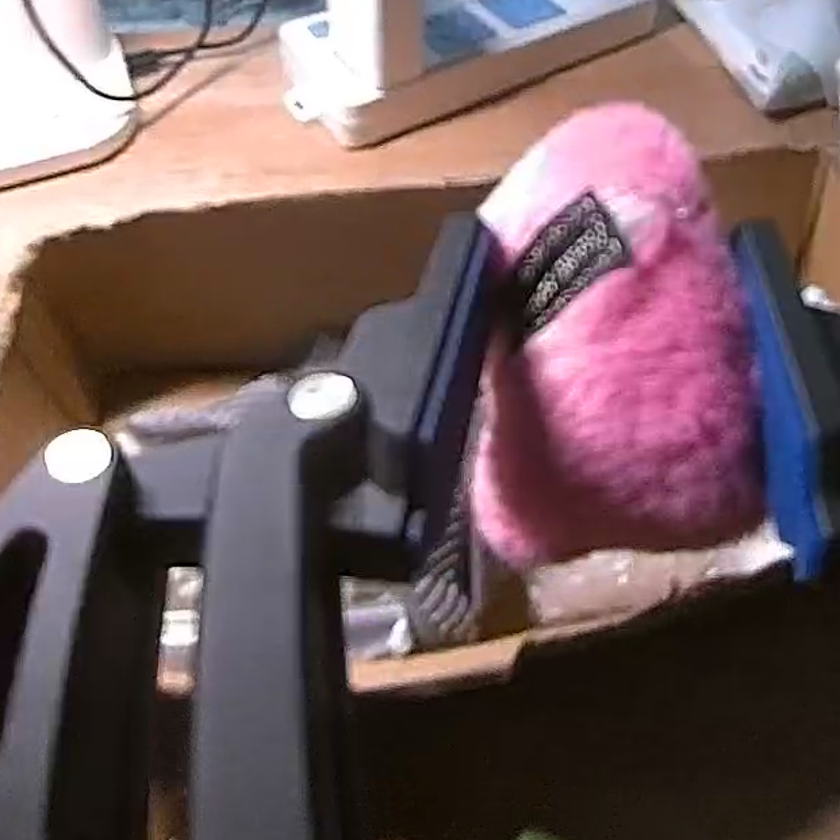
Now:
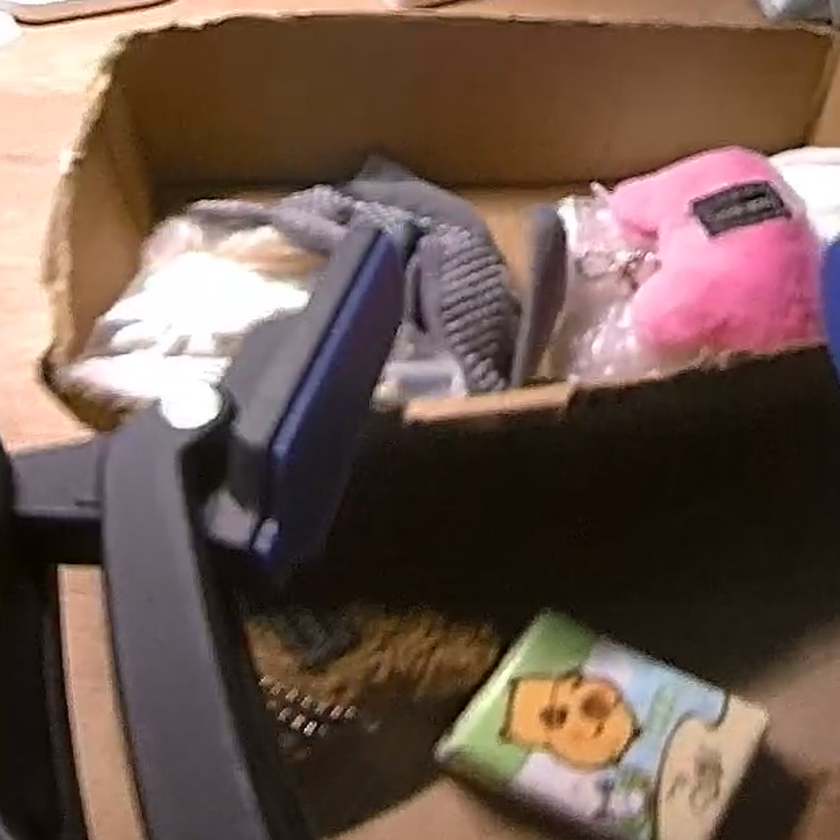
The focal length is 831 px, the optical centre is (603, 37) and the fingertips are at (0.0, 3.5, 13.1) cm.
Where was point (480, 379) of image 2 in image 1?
[434, 609]
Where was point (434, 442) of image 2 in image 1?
[380, 705]
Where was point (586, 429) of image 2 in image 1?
[539, 674]
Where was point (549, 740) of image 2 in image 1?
out of view
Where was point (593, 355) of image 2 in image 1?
[540, 596]
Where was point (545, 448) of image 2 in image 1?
[499, 697]
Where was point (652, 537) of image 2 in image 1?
[642, 737]
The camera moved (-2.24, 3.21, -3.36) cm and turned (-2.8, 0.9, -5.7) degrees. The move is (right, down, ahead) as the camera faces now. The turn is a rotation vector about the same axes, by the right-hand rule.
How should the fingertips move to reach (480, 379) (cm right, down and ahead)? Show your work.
Same point in image 1: (434, 609)
Lens distortion: too large to triangulate
Depth ≈ 19.0 cm
Right of the camera ≈ -3.0 cm
Down from the camera ≈ 8.4 cm
From the fingertips = (right, down, depth) - fingertips = (-3.0, 8.4, 19.0) - (0.0, 3.5, 13.1) = (-3.0, 4.9, 5.9) cm
Between the fingers? no
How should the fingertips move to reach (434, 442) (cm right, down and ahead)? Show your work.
Same point in image 1: (380, 705)
Lens distortion: too large to triangulate
Depth ≈ 16.9 cm
Right of the camera ≈ -3.8 cm
Down from the camera ≈ 9.2 cm
From the fingertips = (right, down, depth) - fingertips = (-3.8, 9.2, 16.9) - (0.0, 3.5, 13.1) = (-3.8, 5.7, 3.8) cm
Between the fingers? no
